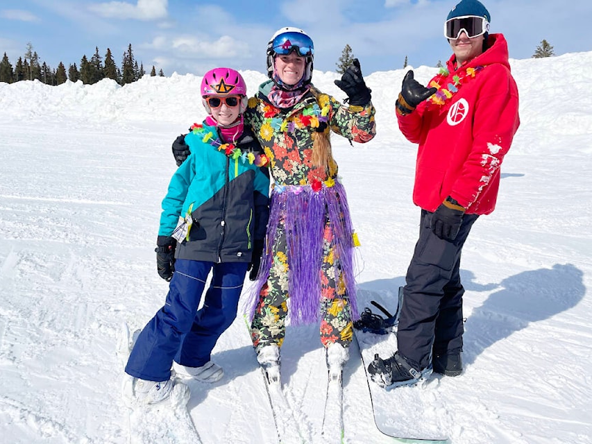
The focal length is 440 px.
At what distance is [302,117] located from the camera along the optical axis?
2174 mm

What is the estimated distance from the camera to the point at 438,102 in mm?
2030

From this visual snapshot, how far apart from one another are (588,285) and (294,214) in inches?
110

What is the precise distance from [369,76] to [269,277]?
56.5 feet

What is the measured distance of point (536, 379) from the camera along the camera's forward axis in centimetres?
238

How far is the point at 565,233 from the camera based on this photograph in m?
4.88

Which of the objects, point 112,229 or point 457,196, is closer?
point 457,196

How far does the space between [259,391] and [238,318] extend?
2.62 feet

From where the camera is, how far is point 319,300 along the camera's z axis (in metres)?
2.43

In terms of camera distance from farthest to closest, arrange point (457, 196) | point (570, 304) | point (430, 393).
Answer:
point (570, 304) > point (430, 393) > point (457, 196)

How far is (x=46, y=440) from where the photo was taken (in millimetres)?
1831

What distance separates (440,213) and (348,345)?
90 cm

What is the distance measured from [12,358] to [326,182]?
186 centimetres

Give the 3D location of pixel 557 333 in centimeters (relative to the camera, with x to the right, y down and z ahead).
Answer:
(172, 73, 287)

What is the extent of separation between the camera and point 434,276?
213cm

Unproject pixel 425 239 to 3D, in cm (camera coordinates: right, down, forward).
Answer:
(64, 9, 216)

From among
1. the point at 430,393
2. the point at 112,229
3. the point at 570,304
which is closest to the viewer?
the point at 430,393

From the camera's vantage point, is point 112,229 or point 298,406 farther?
point 112,229

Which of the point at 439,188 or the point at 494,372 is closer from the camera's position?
the point at 439,188

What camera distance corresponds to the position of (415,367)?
7.37 feet

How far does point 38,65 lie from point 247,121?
59.6 meters

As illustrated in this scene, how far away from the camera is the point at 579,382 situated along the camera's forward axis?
2.36m

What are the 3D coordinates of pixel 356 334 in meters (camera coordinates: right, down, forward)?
(0.38, 0.70, 2.75)
